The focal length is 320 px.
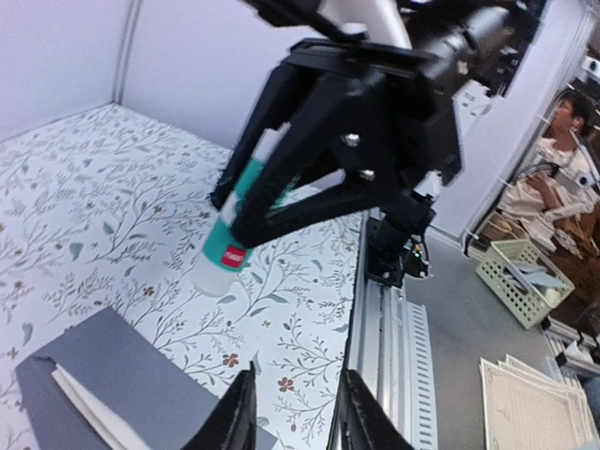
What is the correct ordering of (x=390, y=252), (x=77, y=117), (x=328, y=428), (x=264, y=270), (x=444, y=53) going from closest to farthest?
1. (x=328, y=428)
2. (x=444, y=53)
3. (x=264, y=270)
4. (x=390, y=252)
5. (x=77, y=117)

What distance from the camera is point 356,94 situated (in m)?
0.109

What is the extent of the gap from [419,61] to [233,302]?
0.334m

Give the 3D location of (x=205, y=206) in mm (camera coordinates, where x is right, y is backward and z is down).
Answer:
(-149, -509, -23)

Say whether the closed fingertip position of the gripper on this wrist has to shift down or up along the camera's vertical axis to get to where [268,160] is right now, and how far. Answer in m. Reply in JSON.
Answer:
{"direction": "up", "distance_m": 0.076}

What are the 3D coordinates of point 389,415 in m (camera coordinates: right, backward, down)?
(0.104, -0.304, 0.219)

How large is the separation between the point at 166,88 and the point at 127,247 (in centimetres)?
53.6

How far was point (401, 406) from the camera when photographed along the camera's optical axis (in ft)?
1.045

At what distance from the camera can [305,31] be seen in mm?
608

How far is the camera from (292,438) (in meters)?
0.255

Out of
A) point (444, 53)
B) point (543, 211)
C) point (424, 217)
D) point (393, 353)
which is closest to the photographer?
point (444, 53)

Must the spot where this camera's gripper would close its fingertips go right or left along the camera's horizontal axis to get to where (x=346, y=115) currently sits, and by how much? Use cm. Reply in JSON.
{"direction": "right", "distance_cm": 1.8}

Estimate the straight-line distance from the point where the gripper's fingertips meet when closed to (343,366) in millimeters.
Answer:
292

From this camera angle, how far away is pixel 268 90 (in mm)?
148

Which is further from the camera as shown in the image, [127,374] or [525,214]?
[525,214]

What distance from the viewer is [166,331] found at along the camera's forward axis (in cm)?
30.3

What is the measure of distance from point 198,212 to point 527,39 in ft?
1.550

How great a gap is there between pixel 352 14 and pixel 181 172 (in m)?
0.509

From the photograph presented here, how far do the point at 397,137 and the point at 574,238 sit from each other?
3.628 meters

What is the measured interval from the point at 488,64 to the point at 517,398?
49.2cm

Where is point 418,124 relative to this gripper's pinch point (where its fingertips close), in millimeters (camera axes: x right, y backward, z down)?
(46, -18, -88)

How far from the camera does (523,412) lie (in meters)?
0.346

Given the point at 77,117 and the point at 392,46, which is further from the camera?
the point at 77,117

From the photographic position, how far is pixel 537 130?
577mm

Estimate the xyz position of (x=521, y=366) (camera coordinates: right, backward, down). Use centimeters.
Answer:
(40.2, -43.5, 26.1)

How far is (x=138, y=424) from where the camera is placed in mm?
212

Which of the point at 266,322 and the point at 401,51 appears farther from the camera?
the point at 266,322
